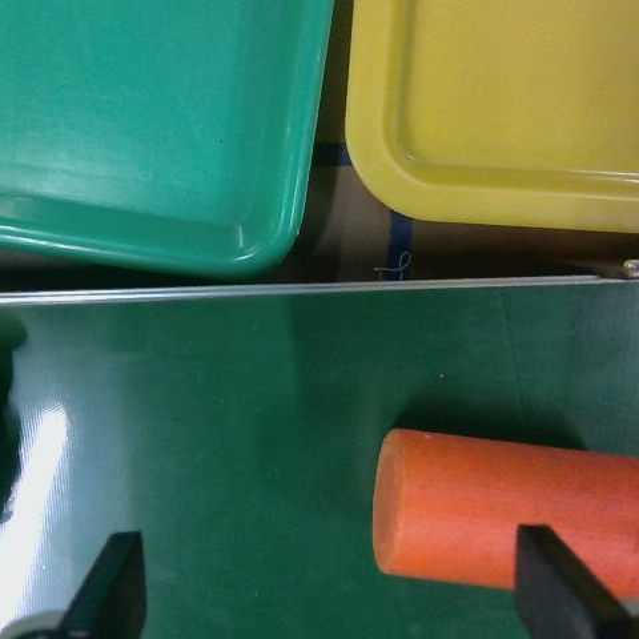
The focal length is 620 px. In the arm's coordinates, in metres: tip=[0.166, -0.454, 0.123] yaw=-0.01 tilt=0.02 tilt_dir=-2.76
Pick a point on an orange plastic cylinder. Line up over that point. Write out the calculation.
Orange plastic cylinder: at (455, 495)
Spot straight below the gripper: (316, 465)
Offset right in the picture ≈ 0.043 m
Offset up in the picture ≈ -0.003 m
Picture right, in the arm's axes = (cos(yaw), sin(yaw)) = (cos(-0.01), sin(-0.01)) = (1.000, -0.010)
Picture up, in the arm's axes = (-sin(yaw), cos(yaw)) = (0.010, 1.000)
Move = offset right × picture right + offset up × picture up = 0.043 × (1.000, -0.010) + (-0.003) × (0.010, 1.000) = (0.043, -0.003) m
Target = tip + move = (0.166, -0.454) + (0.043, -0.003) = (0.209, -0.457) m
Distance to move = √(0.043² + (-0.003)²) = 0.043 m
Already lined up (within 0.02 m)? 0.043 ≥ 0.02, so no
